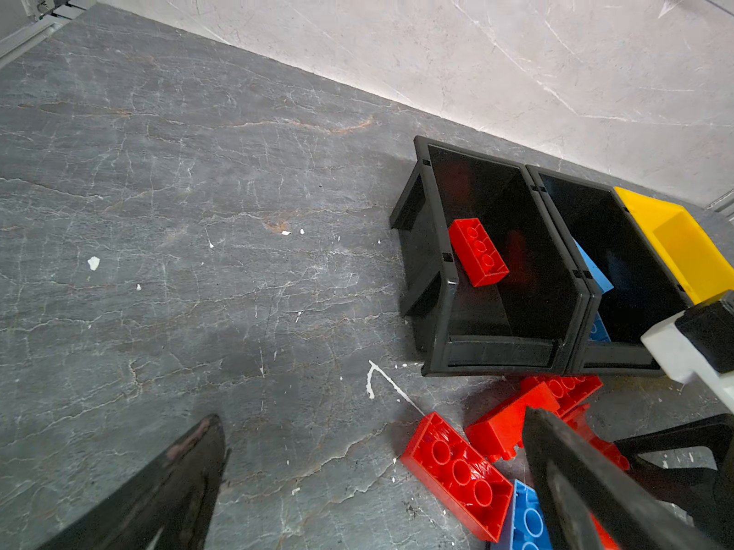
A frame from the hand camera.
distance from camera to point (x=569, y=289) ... 229 mm
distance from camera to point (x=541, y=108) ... 481 mm
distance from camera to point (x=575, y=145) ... 530 mm
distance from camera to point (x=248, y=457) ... 186 mm
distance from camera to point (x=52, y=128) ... 262 mm
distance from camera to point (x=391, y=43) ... 417 mm
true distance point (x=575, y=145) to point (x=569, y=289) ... 438 mm
